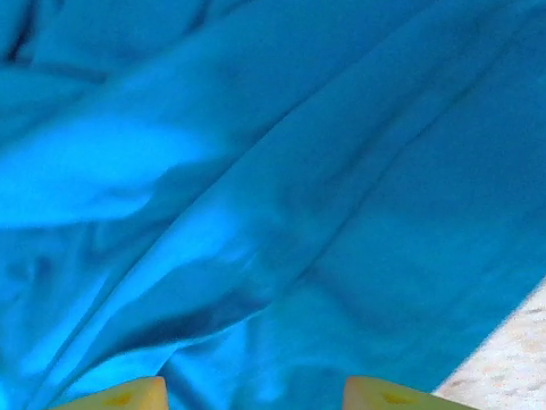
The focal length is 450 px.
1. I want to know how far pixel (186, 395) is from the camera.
The camera is 20.5 cm from pixel (186, 395).
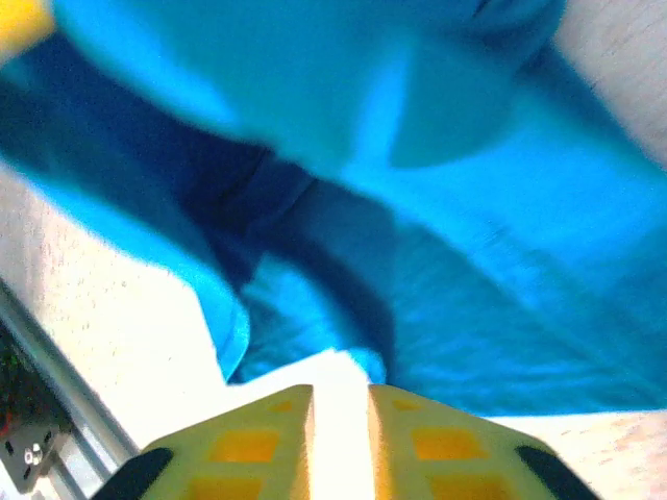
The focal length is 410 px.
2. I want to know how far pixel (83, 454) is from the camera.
The camera is 32.8 cm from pixel (83, 454).
